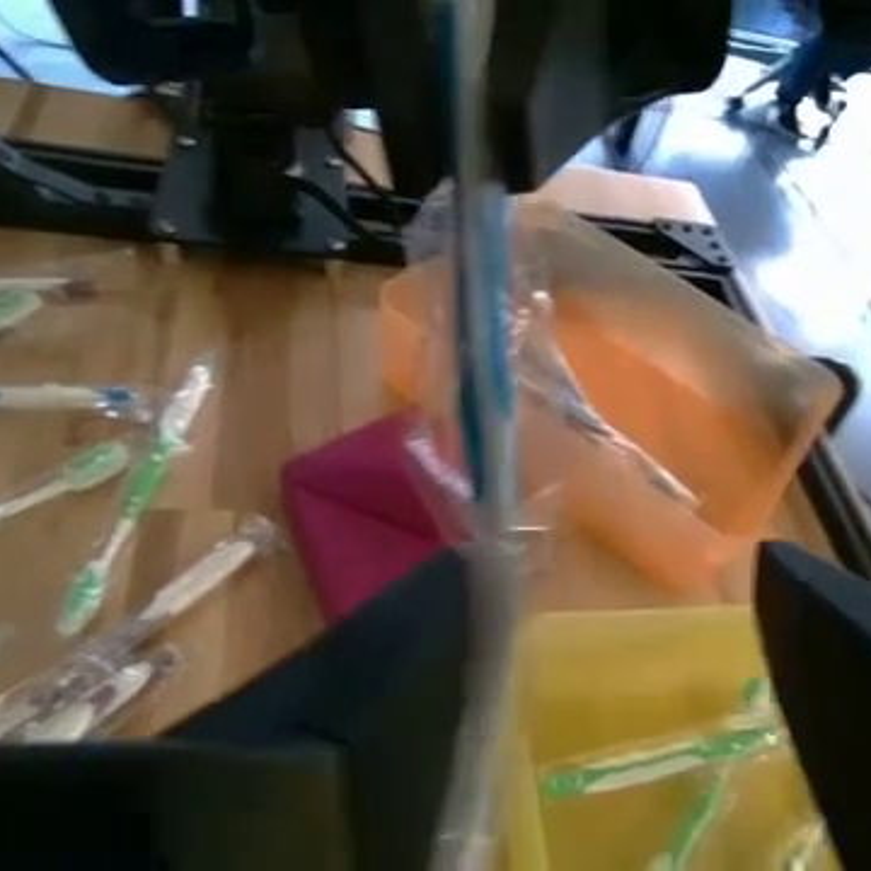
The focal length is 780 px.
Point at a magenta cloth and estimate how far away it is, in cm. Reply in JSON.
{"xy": [368, 533], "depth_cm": 40.6}
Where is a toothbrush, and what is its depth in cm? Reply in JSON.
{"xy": [146, 480], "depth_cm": 40.2}
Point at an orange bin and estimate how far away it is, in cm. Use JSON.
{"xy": [700, 388], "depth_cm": 56.9}
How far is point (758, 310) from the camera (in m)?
0.624
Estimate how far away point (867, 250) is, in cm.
273.8
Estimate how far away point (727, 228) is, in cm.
257.9
